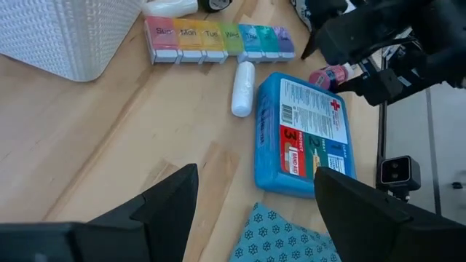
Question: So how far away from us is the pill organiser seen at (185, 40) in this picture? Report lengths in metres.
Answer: 0.29 m

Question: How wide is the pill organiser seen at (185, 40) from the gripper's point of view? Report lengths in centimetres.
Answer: 6 cm

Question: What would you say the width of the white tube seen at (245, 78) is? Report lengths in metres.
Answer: 0.03 m

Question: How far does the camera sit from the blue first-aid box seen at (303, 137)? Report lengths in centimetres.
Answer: 29 cm

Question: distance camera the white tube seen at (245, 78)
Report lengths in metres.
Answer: 0.32 m

